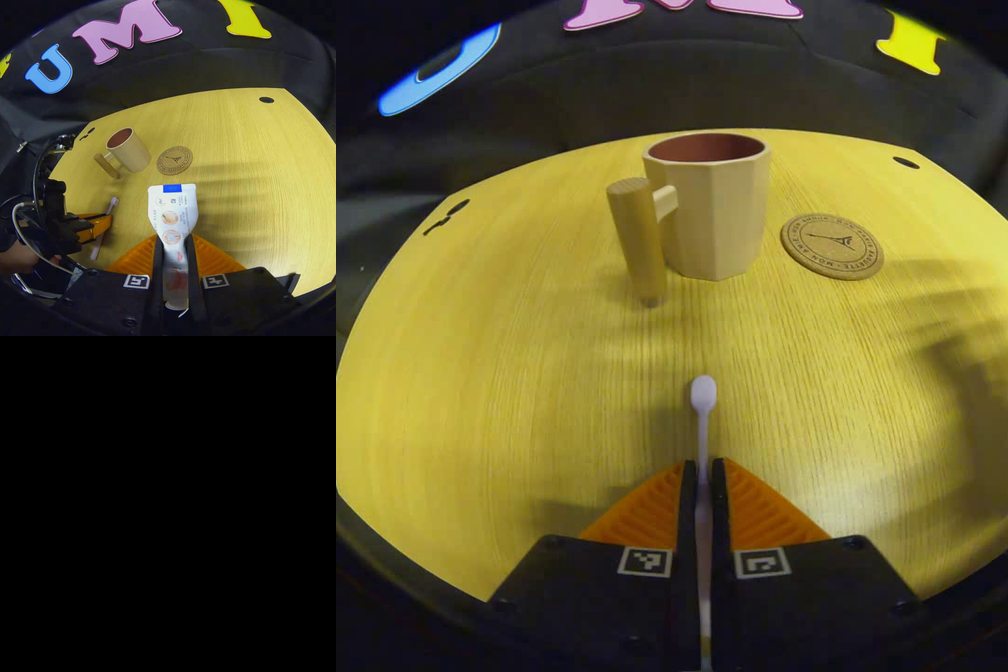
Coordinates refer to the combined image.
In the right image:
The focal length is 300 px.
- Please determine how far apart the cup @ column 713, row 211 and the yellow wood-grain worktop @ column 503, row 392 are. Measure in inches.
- 7.3 in.
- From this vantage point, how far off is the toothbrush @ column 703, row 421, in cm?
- 14.3 cm.
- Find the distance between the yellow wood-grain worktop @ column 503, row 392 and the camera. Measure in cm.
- 17.8 cm.
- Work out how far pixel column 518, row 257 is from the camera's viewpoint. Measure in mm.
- 254 mm.
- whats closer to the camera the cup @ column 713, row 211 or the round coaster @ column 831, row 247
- The cup.
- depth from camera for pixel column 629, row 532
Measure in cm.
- 8.0 cm.
